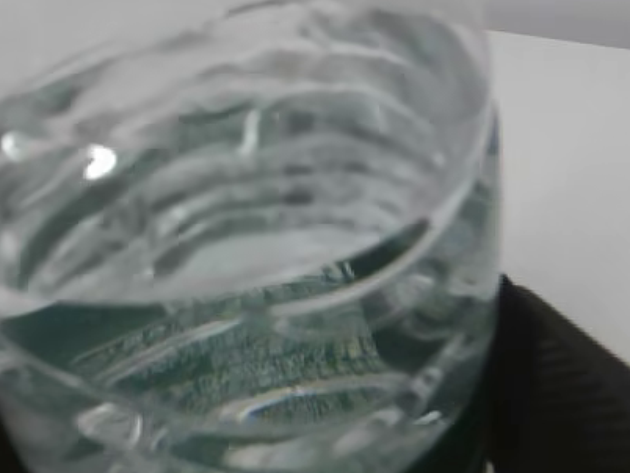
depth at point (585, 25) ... 349 mm
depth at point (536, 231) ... 232 mm
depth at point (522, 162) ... 261 mm
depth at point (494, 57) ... 324 mm
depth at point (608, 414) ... 85 mm
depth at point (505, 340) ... 109 mm
